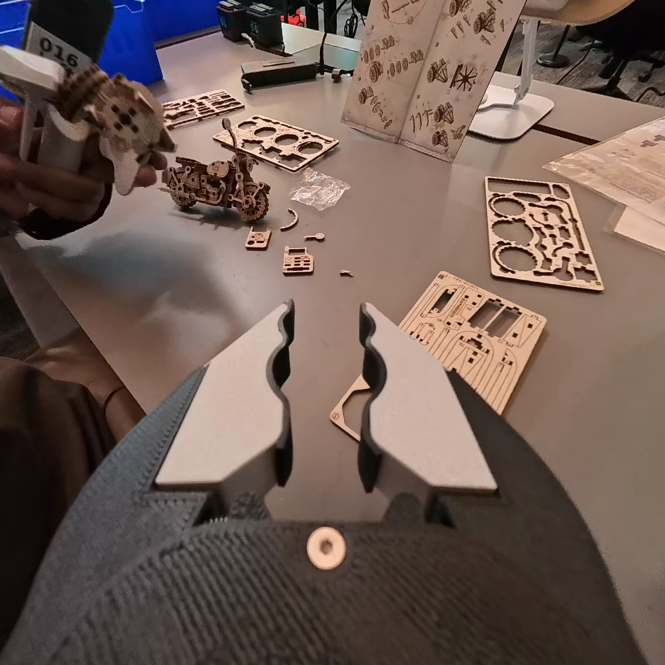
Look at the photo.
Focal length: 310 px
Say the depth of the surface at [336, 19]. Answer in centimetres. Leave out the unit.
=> 210.8
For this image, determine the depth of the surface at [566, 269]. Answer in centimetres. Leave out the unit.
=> 28.4
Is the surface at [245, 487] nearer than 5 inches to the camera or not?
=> yes
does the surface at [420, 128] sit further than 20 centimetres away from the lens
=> yes
